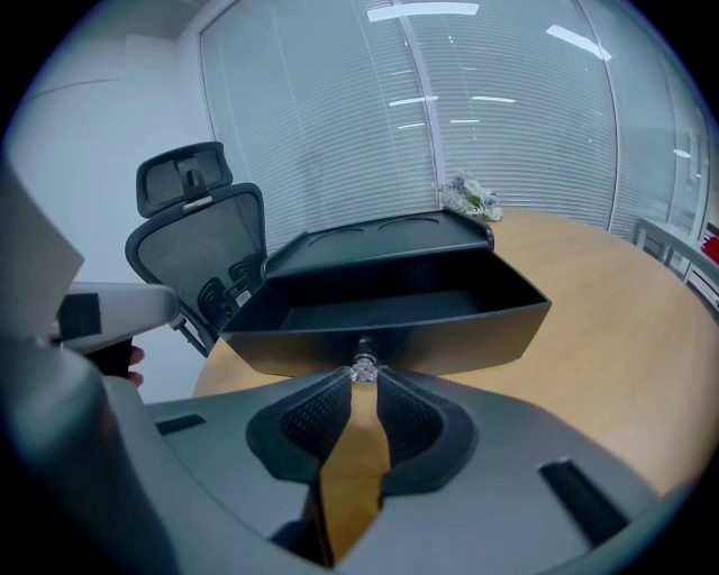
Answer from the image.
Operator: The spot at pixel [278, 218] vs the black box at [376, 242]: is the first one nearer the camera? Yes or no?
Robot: no
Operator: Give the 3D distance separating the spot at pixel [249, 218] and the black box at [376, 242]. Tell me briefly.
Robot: 60.5 cm
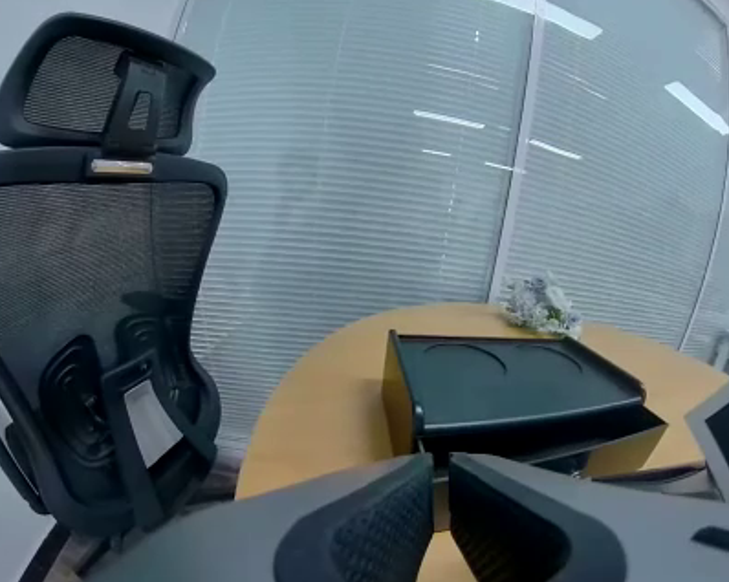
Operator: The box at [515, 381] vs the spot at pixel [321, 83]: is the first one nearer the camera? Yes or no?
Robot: yes
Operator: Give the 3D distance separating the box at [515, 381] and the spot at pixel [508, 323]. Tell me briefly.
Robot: 41.5 cm
